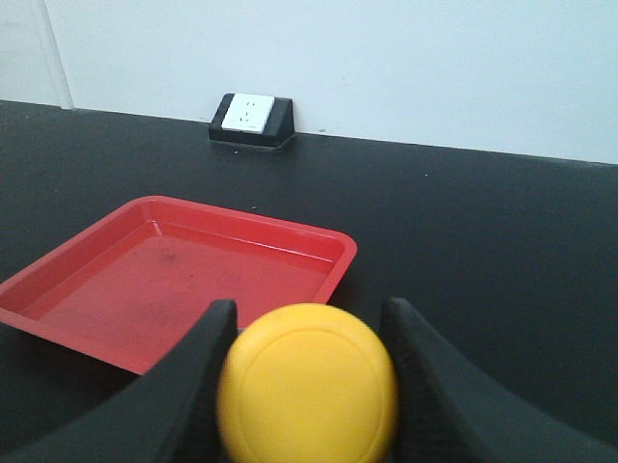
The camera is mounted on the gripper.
In this picture, how far from the camera is the spot at (222, 231)? Use centimeters.

63 centimetres

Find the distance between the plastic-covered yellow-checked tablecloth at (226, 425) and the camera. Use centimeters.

not in view

